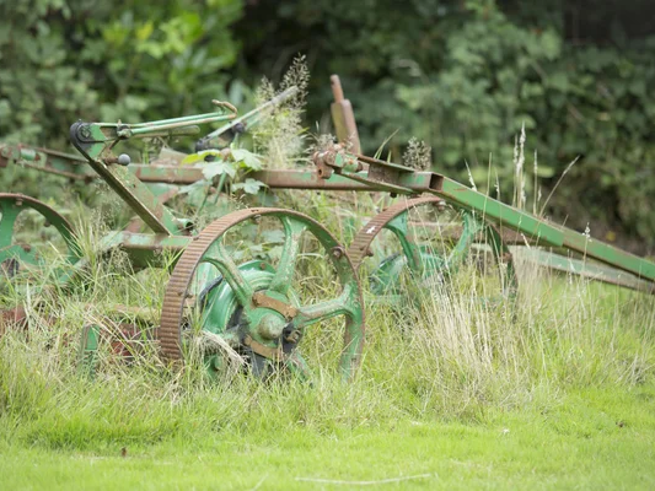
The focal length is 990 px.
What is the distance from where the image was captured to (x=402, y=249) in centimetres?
531

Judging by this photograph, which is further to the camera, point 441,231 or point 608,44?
point 608,44

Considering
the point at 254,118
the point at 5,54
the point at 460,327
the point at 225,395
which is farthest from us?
the point at 5,54

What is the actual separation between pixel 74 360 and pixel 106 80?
20.7 ft

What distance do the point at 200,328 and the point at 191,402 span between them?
1.04 feet

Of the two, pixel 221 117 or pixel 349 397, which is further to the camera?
pixel 221 117

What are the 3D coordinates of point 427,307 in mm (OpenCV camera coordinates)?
(473, 295, 4720)

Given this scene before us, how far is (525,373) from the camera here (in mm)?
4482

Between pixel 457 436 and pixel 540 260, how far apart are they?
217 centimetres

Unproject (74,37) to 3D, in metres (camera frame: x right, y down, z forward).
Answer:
(-2.45, -2.01, 9.58)

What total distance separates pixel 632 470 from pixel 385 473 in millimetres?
884

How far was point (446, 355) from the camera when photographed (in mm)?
4372

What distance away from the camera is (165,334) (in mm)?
3686

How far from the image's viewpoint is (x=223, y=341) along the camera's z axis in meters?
3.90

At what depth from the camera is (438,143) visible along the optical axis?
9572mm

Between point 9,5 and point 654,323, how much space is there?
6.16m

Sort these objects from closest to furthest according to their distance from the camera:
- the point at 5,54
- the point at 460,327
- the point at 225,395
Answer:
the point at 225,395
the point at 460,327
the point at 5,54

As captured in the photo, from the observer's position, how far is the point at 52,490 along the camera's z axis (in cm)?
312

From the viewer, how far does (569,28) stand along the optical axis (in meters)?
11.0

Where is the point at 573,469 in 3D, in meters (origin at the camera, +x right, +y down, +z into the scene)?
(0.87, 0.80, 3.52)

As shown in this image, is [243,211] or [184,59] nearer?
[243,211]

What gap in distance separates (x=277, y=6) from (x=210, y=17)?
1.69 m

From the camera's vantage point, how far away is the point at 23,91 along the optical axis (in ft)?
29.3
